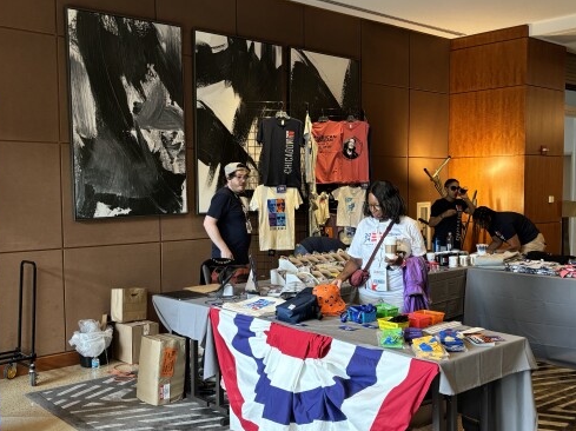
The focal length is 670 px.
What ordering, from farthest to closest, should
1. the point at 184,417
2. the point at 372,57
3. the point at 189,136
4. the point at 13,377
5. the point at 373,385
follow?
the point at 372,57
the point at 189,136
the point at 13,377
the point at 184,417
the point at 373,385

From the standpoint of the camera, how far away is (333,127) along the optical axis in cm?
731

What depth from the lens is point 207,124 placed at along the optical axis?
6.49 metres

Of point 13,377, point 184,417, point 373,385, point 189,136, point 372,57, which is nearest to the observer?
point 373,385

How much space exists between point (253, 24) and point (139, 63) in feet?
4.81

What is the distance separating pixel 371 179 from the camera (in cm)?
796

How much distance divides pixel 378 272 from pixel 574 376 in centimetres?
234

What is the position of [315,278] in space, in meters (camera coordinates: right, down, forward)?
(0.20, 0.47, 4.92)

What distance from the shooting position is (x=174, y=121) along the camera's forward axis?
6254 millimetres

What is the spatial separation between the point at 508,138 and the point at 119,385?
5.75m

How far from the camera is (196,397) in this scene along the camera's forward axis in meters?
4.70

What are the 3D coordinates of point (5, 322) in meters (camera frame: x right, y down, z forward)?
(-2.26, 0.85, 5.38)

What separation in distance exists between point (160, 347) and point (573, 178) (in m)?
8.09

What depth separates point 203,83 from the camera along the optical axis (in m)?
6.45

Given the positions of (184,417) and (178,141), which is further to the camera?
(178,141)

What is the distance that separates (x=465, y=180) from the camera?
29.1 feet

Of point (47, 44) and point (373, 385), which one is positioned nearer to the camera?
point (373, 385)

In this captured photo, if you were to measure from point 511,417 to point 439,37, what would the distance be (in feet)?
21.3

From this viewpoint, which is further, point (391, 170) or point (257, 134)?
point (391, 170)

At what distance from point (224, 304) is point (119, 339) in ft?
6.58

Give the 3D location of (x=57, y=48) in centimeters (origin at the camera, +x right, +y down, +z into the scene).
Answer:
(-191, -138, 562)

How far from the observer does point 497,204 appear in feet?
28.1

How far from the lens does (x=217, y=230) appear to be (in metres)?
5.14
